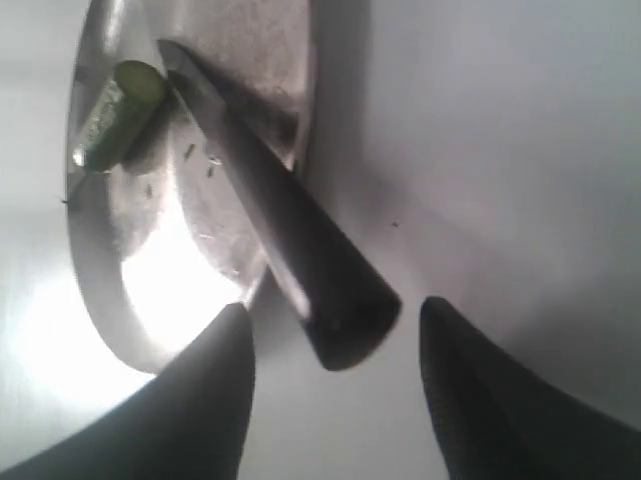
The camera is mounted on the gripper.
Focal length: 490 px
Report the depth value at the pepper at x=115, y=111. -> Somewhere near 10.3 in.
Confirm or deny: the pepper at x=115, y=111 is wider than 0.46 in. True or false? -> true
